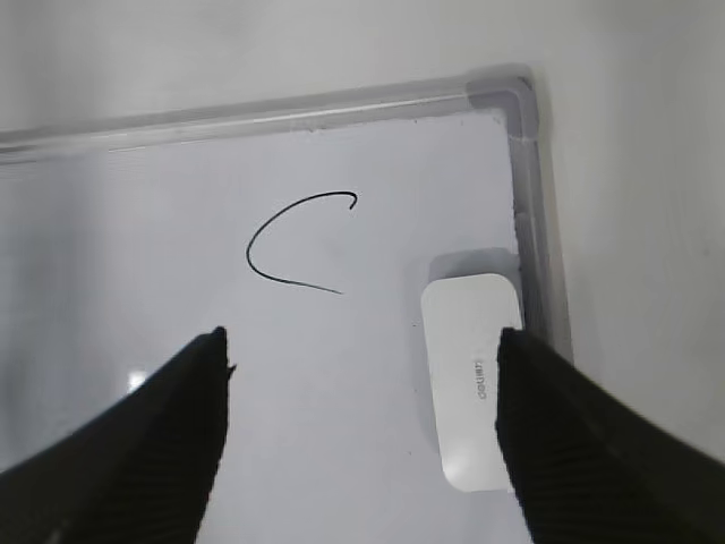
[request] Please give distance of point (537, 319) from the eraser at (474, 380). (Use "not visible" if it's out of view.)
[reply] About 0.07 m
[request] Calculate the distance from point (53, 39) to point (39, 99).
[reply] About 0.05 m
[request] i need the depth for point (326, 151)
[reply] About 0.41 m
